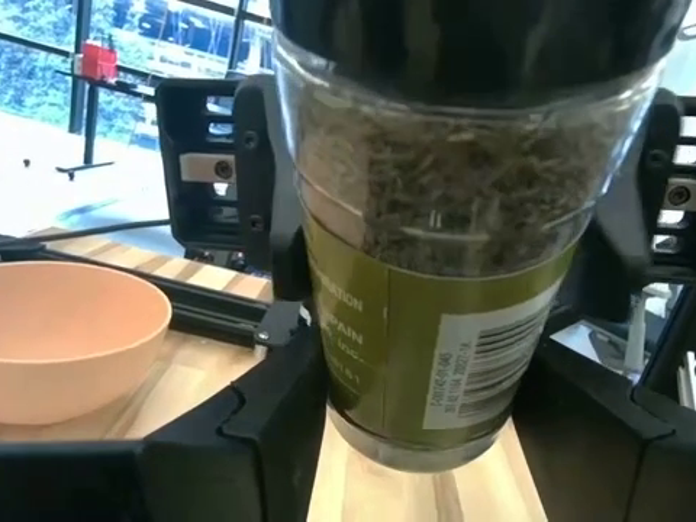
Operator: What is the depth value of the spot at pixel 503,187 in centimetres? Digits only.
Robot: 5.2
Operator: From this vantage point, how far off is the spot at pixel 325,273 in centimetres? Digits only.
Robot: 7.2
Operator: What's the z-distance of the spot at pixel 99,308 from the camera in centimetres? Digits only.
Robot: 39.3
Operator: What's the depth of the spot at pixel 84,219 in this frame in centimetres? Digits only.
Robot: 316.3
